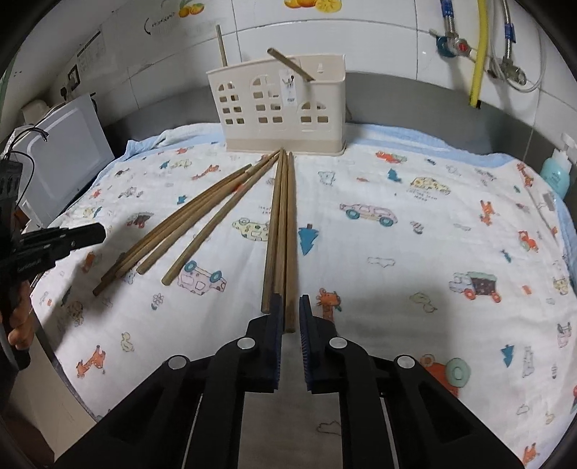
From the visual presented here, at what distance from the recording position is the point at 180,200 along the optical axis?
0.256 m

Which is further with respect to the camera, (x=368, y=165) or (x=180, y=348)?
(x=368, y=165)

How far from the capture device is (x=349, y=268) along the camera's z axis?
0.164m

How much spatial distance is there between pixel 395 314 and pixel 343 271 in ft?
0.168

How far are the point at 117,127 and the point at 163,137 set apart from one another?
8.80 inches

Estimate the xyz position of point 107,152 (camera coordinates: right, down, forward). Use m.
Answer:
(-0.516, -0.265, 0.436)

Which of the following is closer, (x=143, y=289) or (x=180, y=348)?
(x=180, y=348)

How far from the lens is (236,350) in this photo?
0.073 meters

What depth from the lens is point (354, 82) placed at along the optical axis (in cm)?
29.3

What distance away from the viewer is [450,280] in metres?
0.142

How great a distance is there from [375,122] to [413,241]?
282 millimetres

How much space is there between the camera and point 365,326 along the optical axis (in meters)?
0.132

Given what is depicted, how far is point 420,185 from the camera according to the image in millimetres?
225

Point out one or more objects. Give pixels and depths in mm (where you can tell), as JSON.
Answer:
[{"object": "white appliance", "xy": [61, 162]}, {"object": "holder", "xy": [281, 105], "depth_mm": 249}, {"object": "chopstick", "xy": [290, 253], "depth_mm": 174}]

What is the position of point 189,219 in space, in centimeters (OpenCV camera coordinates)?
(-10.5, -2.8, 22.0)

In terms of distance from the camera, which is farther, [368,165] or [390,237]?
[368,165]

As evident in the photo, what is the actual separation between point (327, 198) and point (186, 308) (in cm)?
16.9

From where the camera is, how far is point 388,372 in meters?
0.066
